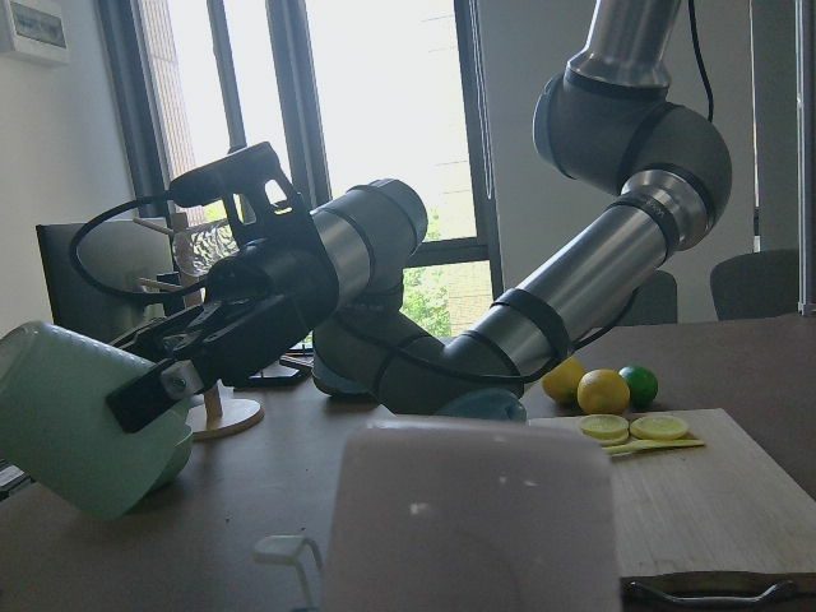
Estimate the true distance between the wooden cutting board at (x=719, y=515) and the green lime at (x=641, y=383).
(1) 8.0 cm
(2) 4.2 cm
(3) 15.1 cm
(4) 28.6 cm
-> (4) 28.6 cm
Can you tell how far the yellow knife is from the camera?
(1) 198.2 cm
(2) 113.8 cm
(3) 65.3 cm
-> (3) 65.3 cm
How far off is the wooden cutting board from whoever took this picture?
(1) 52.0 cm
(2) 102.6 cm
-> (1) 52.0 cm
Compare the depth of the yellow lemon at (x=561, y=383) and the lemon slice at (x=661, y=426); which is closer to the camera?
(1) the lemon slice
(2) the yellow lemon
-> (1) the lemon slice
